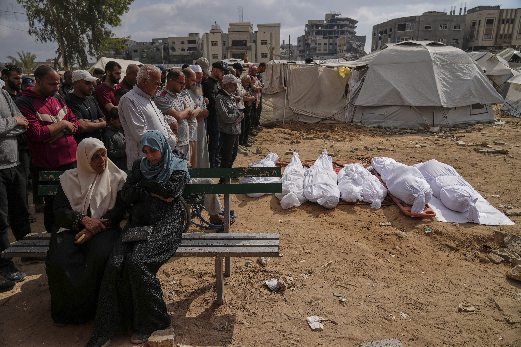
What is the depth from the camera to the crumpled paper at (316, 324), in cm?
234.5
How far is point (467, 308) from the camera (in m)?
2.475
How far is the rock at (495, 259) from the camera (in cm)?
317.7
